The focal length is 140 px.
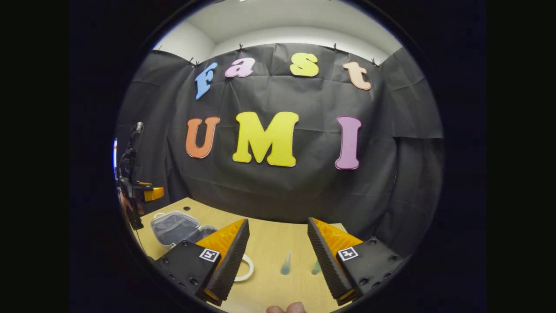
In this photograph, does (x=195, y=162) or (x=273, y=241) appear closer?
(x=273, y=241)

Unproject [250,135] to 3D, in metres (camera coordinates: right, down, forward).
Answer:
(-0.143, -0.207, 0.743)

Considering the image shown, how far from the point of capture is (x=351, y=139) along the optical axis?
0.65m

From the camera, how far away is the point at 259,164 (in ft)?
2.48

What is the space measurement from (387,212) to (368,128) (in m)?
0.62

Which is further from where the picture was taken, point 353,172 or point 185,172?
point 185,172

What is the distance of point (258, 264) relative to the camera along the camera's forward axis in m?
0.42

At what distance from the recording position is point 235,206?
2.710 ft

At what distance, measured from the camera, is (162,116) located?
2.127 ft

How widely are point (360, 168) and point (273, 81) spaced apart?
0.74 m

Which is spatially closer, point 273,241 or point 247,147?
point 273,241

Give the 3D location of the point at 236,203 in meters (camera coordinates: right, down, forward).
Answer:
(-0.243, 0.236, 0.821)

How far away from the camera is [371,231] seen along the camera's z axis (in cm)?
72.4

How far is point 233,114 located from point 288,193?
23.58 inches

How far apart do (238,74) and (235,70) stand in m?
0.06

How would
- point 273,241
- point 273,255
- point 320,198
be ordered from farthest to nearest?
point 320,198, point 273,241, point 273,255

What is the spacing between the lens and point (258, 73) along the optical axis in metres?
0.68

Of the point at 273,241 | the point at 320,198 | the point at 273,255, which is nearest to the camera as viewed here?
the point at 273,255

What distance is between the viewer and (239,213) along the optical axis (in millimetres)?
833

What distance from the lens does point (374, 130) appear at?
63.1 cm

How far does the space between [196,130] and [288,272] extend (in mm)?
973

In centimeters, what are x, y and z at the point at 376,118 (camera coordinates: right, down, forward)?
(56.8, -32.7, 61.8)

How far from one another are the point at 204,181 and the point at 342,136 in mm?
858
